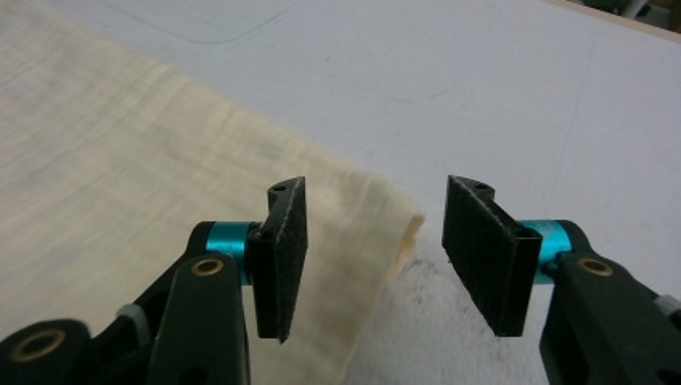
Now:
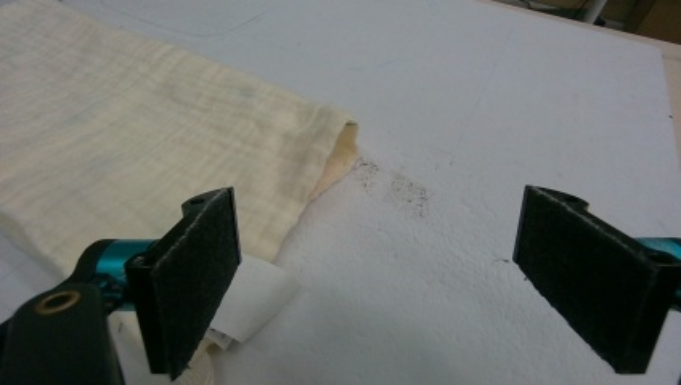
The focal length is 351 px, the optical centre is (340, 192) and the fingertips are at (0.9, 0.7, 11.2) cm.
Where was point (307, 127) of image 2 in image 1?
[355, 216]
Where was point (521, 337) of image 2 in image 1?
out of view
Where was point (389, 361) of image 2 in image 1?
out of view
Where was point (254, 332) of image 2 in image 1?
out of view
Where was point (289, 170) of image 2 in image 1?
[333, 285]
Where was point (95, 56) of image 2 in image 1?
[70, 79]
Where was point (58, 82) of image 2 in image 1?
[18, 116]
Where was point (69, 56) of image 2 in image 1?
[38, 77]
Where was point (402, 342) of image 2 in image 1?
out of view
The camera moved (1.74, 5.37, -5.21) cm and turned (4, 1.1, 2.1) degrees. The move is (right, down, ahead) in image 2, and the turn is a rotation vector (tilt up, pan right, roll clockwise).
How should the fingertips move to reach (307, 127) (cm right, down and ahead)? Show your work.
In image 1: (355, 216)
Lens distortion: small
Corrected for the turn = (355, 216) rotated by (-4, -1.1, -2.1) degrees = (350, 240)
Disparity in y = 240 - 127 = 113 px
Pixels from centre = 240 - 192 = 48 px
Depth = (focal length * move down - pixels from centre * move ahead) / disparity = (351 * 5.37 - 48 * (-5.21)) / 113 = (1884.87 - (-250.08)) / 113 = 2134.95 / 113 = 18.9 cm
Right of the camera = (x - centre x) * depth / focal length = (307 - 340) * 18.9 / 351 = -1.8 cm
Down from the camera = (y - centre y) * depth / focal length = (127 - 192) * 18.9 / 351 = -3.5 cm
From the fingertips = (right, down, depth) - fingertips = (-1.8, -3.5, 18.9) - (0.9, 0.7, 11.2) = (-2.7, -4.2, 7.7) cm
Is that point where the fingertips would close? no
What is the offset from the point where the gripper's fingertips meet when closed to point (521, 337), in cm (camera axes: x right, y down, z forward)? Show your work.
In image 1: out of view, so can't triangulate
Depth by eye ≈ 13.3 cm
Right of the camera = (x - centre x) * depth / focal length = (521 - 340) * 13.3 / 351 = 6.9 cm
Down from the camera = (y - centre y) * depth / focal length = (337 - 192) * 13.3 / 351 = 5.5 cm
From the fingertips = (right, down, depth) - fingertips = (6.9, 5.5, 13.3) - (0.9, 0.7, 11.2) = (6.0, 4.8, 2.1) cm
Is that point where the fingertips would close? no
